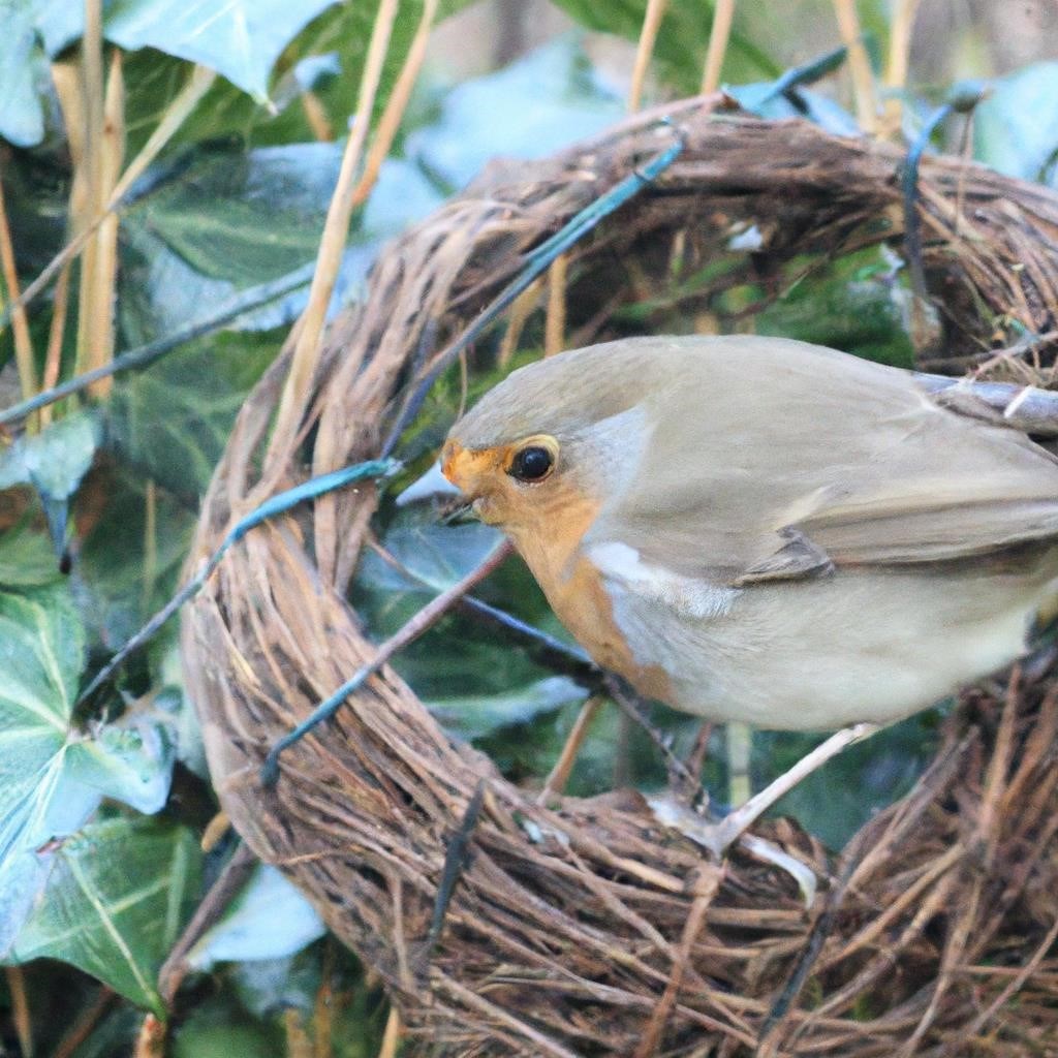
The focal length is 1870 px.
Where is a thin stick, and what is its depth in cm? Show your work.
Position in the image: (105, 232)
Endpoints: (96, 395), (116, 49)
Apparent size = √((116 − 96)² + (395 − 49)²) = 347 px
Actual size ≈ 5.5 cm
Distance from the camera = focal length × actual size ÷ apparent size = 1870 × 5.5 ÷ 347 = 29.6 cm
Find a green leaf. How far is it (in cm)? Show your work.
Position in the image: (524, 93)
Endpoints: (409, 157), (598, 81)
Apparent size = √((598 − 409)² + (157 − 81)²) = 204 px
Actual size ≈ 3.4 cm
Distance from the camera = focal length × actual size ÷ apparent size = 1870 × 3.4 ÷ 204 = 31.2 cm
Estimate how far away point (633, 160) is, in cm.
27.4
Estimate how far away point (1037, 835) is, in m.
0.245
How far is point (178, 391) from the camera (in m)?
0.300
